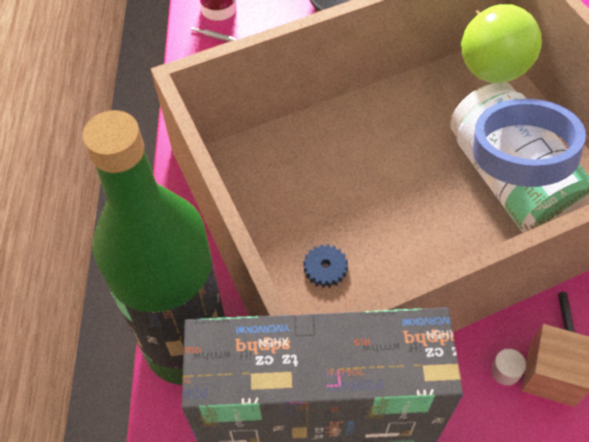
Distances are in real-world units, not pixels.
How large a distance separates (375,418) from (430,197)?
1.038 ft

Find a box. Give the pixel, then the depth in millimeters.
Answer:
(321,377), 439 millimeters

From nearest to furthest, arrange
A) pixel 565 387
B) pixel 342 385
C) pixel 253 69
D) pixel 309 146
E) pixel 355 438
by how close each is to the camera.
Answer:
pixel 342 385 < pixel 355 438 < pixel 565 387 < pixel 253 69 < pixel 309 146

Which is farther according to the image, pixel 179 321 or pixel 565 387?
pixel 565 387

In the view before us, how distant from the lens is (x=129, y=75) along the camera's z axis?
6.673 ft

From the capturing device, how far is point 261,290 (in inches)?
21.76

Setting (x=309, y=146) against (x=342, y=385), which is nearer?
(x=342, y=385)

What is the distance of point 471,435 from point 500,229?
0.662ft

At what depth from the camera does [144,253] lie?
46.5 cm

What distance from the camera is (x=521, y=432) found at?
2.016 ft

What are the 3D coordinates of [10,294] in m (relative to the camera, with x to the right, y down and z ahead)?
(-0.479, 0.124, 1.253)

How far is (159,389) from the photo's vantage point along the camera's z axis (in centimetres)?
63.8

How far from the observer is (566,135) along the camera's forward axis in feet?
2.14

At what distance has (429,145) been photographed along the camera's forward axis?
76.6 centimetres

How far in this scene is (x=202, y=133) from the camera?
75.4cm

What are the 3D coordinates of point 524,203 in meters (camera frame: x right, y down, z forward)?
(0.205, -0.015, 0.663)

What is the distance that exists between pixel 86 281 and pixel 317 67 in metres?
1.12

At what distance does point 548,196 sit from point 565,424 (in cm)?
19.3
